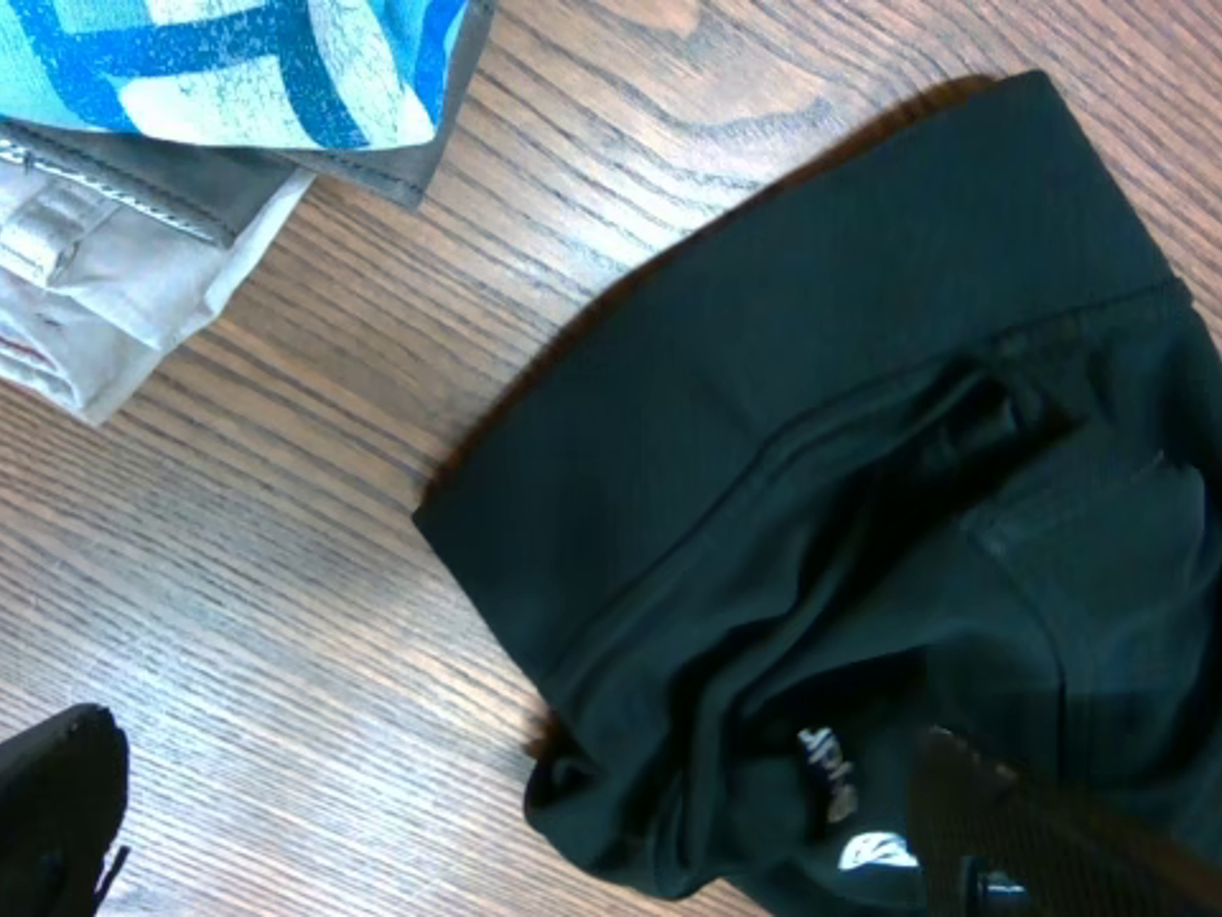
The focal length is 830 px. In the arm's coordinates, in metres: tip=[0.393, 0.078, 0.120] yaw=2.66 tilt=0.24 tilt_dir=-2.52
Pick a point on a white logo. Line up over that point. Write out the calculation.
White logo: pixel (879, 849)
Going straight down, the gripper lands at: (468, 483)
Error right in the image: about 0.098 m
Error up in the image: about -0.084 m
Image right, in the arm's axes = (cos(yaw), sin(yaw)) = (cos(2.66), sin(2.66)) = (-0.886, 0.463)
Image up, in the arm's axes = (-sin(yaw), cos(yaw)) = (-0.463, -0.886)
Move = error right * image right + error up * image up = 0.098 * (-0.886, 0.463) + (-0.084) * (-0.463, -0.886) = (-0.048, 0.120) m
New position = tip + move = (0.393, 0.078) + (-0.048, 0.120) = (0.345, 0.198) m
Distance to move = sqrt((-0.048)^2 + 0.120^2) = 0.129 m
Lined up before moving (within 0.02 m)? 0.129 >= 0.02, so no
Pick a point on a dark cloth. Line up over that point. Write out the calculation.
Dark cloth: pixel (866, 505)
Going straight down, the gripper lands at: (468, 483)
Error right in the image: about 0.103 m
Error up in the image: about -0.006 m
Image right, in the arm's axes = (cos(yaw), sin(yaw)) = (cos(2.66), sin(2.66)) = (-0.886, 0.463)
Image up, in the arm's axes = (-sin(yaw), cos(yaw)) = (-0.463, -0.886)
Move = error right * image right + error up * image up = 0.103 * (-0.886, 0.463) + (-0.006) * (-0.463, -0.886) = (-0.088, 0.053) m
New position = tip + move = (0.393, 0.078) + (-0.088, 0.053) = (0.305, 0.131) m
Distance to move = sqrt((-0.088)^2 + 0.053^2) = 0.103 m
Lined up before moving (within 0.02 m)? 0.103 >= 0.02, so no
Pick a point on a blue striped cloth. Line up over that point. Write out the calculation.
Blue striped cloth: pixel (301, 75)
Going straight down, the gripper lands at: (468, 483)
Error right in the image: about -0.026 m
Error up in the image: about 0.080 m
Image right, in the arm's axes = (cos(yaw), sin(yaw)) = (cos(2.66), sin(2.66)) = (-0.886, 0.463)
Image up, in the arm's axes = (-sin(yaw), cos(yaw)) = (-0.463, -0.886)
Move = error right * image right + error up * image up = -0.026 * (-0.886, 0.463) + 0.080 * (-0.463, -0.886) = (-0.014, -0.083) m
New position = tip + move = (0.393, 0.078) + (-0.014, -0.083) = (0.379, -0.005) m
Distance to move = sqrt((-0.014)^2 + (-0.083)^2) = 0.084 m
Lined up before moving (within 0.02 m)? 0.084 >= 0.02, so no
